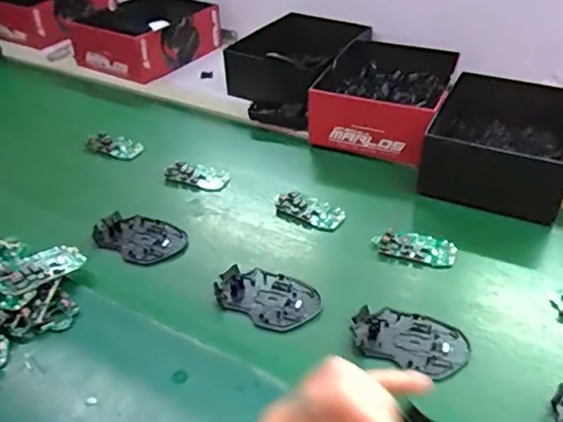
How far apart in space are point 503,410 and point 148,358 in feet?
1.119

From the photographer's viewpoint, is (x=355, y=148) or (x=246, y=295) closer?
(x=246, y=295)

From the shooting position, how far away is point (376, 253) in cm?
64.9

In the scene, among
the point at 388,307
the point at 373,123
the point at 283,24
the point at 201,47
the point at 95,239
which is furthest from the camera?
the point at 201,47

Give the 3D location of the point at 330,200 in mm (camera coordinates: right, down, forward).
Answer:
(67, -15, 734)

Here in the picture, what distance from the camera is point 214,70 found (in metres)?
1.090

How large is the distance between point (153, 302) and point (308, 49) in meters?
0.633

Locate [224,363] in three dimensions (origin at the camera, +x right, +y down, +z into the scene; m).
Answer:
(-0.056, 0.150, 0.535)

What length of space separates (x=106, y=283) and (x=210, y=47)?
26.94 inches

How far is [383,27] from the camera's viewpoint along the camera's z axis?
1803 mm

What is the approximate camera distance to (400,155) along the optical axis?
794 millimetres

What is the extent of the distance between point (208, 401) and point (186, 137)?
19.27 inches

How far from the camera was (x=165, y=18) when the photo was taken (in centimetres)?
123.5

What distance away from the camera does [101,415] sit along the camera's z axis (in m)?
0.511

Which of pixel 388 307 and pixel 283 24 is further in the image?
pixel 283 24

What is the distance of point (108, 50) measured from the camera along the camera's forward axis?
1096 millimetres

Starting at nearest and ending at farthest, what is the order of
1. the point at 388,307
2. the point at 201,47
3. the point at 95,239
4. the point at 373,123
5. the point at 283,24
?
the point at 388,307, the point at 95,239, the point at 373,123, the point at 283,24, the point at 201,47

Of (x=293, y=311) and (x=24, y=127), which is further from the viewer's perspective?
(x=24, y=127)

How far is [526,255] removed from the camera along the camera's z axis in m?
0.637

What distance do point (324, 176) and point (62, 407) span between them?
0.435 meters

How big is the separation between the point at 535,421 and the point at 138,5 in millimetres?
1099

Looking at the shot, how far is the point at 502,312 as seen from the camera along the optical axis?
572mm

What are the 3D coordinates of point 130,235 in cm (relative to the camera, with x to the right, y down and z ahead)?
(-19.2, 3.1, 70.3)
